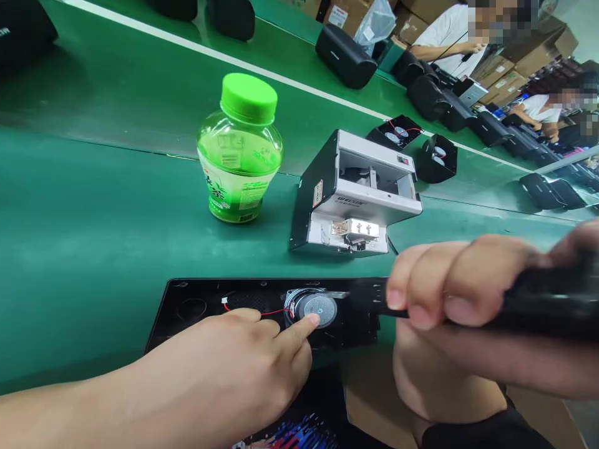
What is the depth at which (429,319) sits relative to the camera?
8.8 cm

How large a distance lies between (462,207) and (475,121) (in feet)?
2.46

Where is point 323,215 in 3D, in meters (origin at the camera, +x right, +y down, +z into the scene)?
(0.033, -0.016, 0.256)

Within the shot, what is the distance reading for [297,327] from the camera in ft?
0.61

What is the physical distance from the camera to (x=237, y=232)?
289mm

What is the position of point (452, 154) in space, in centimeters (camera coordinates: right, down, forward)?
(47.0, -28.4, 54.7)

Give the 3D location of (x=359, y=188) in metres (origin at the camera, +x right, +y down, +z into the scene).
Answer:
(0.066, -0.053, 0.207)

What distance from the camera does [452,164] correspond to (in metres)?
0.52

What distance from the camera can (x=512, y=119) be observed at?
1242 mm

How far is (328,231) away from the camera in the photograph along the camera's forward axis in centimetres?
24.6

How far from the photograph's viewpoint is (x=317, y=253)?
284 mm

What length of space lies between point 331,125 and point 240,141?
396 millimetres

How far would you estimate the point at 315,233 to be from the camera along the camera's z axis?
0.782 ft

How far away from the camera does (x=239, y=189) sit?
0.622ft
